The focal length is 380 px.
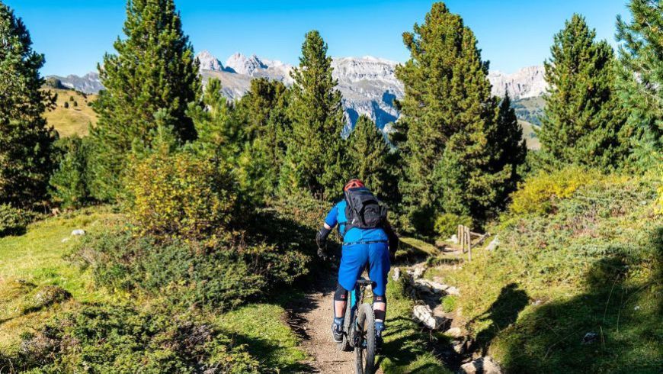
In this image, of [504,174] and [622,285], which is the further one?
[504,174]

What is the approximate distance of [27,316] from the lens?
883 centimetres

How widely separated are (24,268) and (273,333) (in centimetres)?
1023

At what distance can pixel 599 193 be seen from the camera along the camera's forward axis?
13.9 meters

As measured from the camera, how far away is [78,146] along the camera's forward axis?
54.0m

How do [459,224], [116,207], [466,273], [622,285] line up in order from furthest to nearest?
[459,224], [116,207], [466,273], [622,285]

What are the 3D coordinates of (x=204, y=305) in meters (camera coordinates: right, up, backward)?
(-3.01, -2.81, -9.04)

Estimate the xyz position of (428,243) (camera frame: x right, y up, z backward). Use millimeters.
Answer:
(7713, -4507, -30219)

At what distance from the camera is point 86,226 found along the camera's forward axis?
67.8ft

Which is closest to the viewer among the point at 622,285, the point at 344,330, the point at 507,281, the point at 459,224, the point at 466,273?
the point at 344,330

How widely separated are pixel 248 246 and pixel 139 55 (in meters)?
17.9

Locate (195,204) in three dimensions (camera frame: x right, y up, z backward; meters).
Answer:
(-4.05, -0.51, -11.34)

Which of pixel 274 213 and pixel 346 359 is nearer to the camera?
pixel 346 359

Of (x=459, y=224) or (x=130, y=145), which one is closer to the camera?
(x=130, y=145)

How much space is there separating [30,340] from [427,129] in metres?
35.8

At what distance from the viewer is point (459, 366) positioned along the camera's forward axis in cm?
827

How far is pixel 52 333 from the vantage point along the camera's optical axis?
5488 millimetres

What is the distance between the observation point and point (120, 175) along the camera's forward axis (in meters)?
24.0

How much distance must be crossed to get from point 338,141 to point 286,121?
52.5 feet

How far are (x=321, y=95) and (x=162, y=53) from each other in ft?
47.9

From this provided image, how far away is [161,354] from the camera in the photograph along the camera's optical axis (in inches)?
203

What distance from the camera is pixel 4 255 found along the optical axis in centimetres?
1544

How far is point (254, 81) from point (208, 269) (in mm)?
44787
